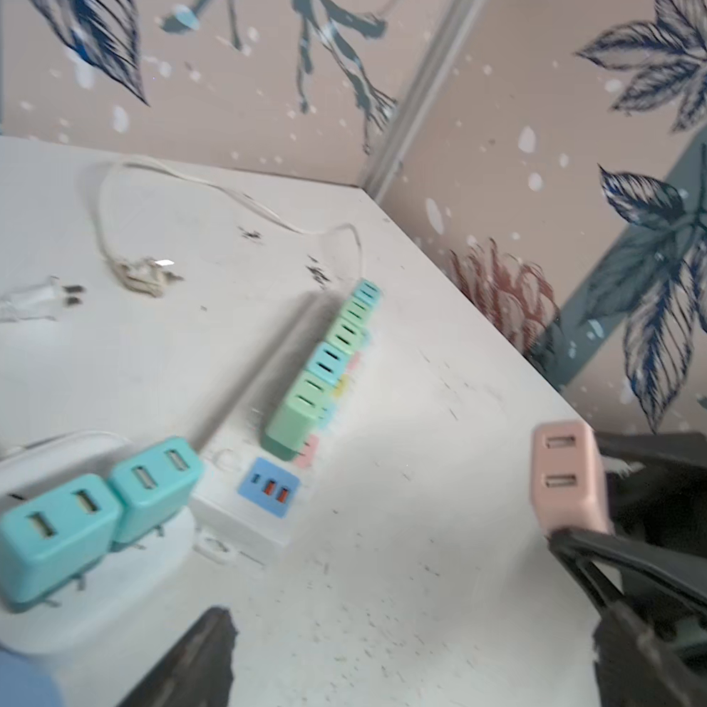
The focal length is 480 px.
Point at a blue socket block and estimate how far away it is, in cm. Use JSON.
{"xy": [152, 480], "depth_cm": 23.3}
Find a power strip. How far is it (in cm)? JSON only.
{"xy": [251, 494], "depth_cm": 30.9}
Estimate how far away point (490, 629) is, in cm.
37.4
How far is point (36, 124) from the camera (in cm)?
51.0
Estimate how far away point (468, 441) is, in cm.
52.9
